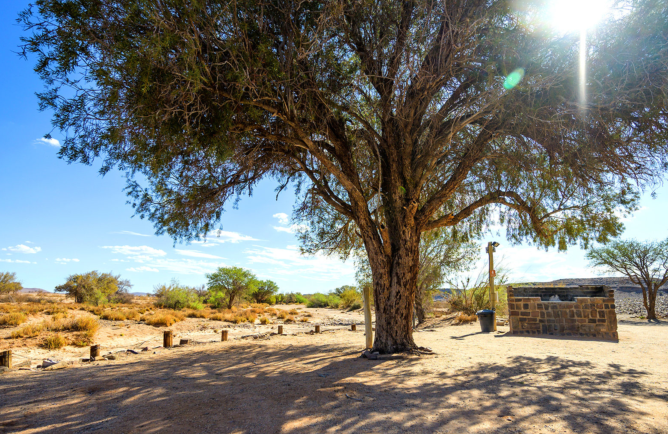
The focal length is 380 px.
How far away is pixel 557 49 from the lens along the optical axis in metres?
7.30

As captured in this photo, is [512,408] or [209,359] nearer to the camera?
[512,408]

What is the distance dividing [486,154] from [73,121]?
895 cm

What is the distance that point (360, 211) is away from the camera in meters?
9.08

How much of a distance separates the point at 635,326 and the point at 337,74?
19.0 m

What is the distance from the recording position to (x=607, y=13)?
7.28m

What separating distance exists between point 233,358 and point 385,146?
20.7 feet

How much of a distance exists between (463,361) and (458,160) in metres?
5.15

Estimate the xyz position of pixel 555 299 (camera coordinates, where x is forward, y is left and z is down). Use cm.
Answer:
(1491, -844, 315)

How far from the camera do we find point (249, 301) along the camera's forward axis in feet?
116

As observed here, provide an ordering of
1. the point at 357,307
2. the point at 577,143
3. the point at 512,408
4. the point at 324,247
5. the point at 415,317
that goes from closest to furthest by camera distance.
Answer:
the point at 512,408 < the point at 577,143 < the point at 324,247 < the point at 415,317 < the point at 357,307

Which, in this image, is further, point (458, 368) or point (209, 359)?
point (209, 359)

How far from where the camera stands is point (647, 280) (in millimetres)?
24124

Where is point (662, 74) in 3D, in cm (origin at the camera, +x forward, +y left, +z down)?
(709, -594, -260)

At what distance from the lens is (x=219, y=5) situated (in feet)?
20.6

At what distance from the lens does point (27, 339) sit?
12.8 m

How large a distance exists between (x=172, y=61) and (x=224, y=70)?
0.98m

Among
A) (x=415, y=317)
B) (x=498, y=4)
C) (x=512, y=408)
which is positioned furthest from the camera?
(x=415, y=317)

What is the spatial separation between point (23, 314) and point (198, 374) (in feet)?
47.3

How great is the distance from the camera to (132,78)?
6.14 metres

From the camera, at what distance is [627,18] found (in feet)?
23.3

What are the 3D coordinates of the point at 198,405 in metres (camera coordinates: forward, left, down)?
(5.14, 1.85, 2.57)

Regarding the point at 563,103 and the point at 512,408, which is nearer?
the point at 512,408
